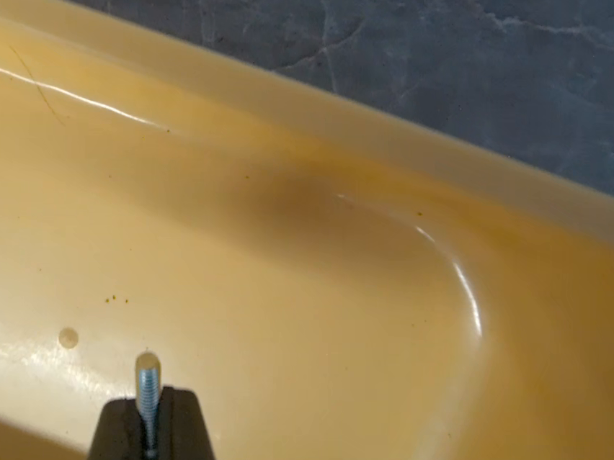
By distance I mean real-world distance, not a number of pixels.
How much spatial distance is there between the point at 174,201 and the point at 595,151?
112 millimetres

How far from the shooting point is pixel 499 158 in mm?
151

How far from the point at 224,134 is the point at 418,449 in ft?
0.33

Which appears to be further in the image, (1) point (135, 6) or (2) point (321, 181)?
(2) point (321, 181)

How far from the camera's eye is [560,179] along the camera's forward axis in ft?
0.51

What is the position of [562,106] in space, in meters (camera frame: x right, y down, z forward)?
(0.063, -0.032, 0.152)

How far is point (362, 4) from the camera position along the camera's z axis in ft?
0.44

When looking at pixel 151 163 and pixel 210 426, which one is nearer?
pixel 151 163

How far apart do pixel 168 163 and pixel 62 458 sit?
0.09 metres

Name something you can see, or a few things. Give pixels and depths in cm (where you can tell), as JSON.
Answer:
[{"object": "storage box", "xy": [290, 109]}, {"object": "tiny silver threaded screw", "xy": [147, 387], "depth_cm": 9.2}]

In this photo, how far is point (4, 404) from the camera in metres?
0.14

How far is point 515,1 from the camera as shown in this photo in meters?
0.14

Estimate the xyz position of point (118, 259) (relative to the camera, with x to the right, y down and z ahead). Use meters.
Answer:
(-0.053, 0.008, 0.133)

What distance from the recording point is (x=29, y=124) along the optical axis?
0.12 m

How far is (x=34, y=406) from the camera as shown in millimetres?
138

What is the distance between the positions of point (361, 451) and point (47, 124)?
12.8cm

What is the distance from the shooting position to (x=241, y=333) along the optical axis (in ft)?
0.48
